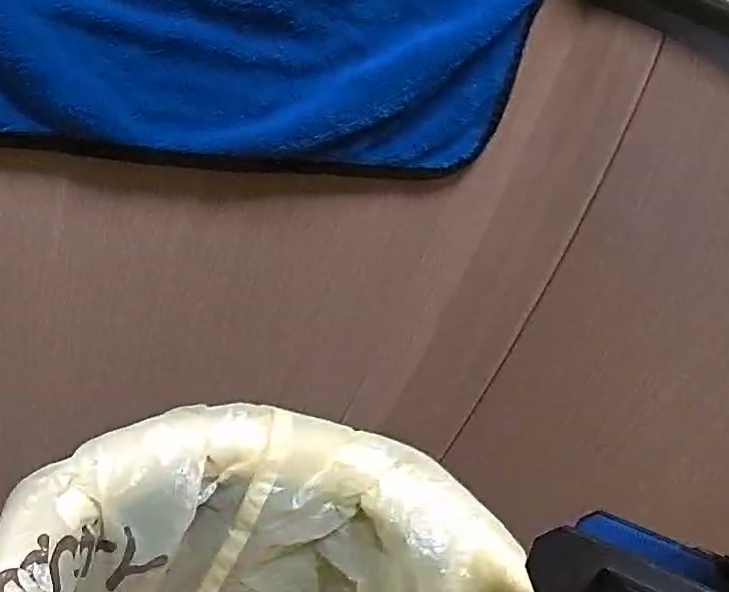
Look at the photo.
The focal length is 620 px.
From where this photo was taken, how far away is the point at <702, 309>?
0.308 m
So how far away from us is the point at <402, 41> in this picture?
0.289 m
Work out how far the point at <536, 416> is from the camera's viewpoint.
0.388 m
